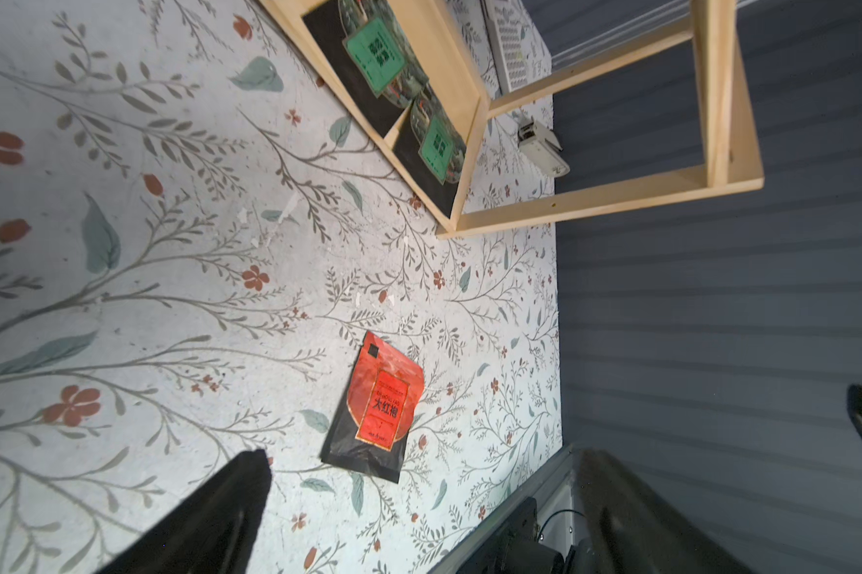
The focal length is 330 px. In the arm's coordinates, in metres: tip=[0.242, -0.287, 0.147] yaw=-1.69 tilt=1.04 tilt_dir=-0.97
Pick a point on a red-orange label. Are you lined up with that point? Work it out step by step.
Red-orange label: at (389, 393)
Spot straight below the gripper: (224, 403)
Offset right in the picture ≈ 0.119 m
Offset up in the picture ≈ -0.010 m, ignoring height (the point only appears above the landing spot because of the viewpoint)
Picture right, in the arm's axes = (cos(yaw), sin(yaw)) = (cos(-1.69), sin(-1.69)) = (-0.119, -0.993)
Picture up, in the arm's axes = (-sin(yaw), cos(yaw)) = (0.993, -0.119)
Move = offset right · picture right + offset up · picture up = 0.119 · (-0.119, -0.993) + (-0.010) · (0.993, -0.119) = (-0.024, -0.117) m
New position = tip + move = (0.242, -0.287) + (-0.024, -0.117) = (0.218, -0.404) m
Distance to move = √((-0.024)² + (-0.117)²) = 0.119 m
Lined up (within 0.02 m)? 0.119 ≥ 0.02, so no
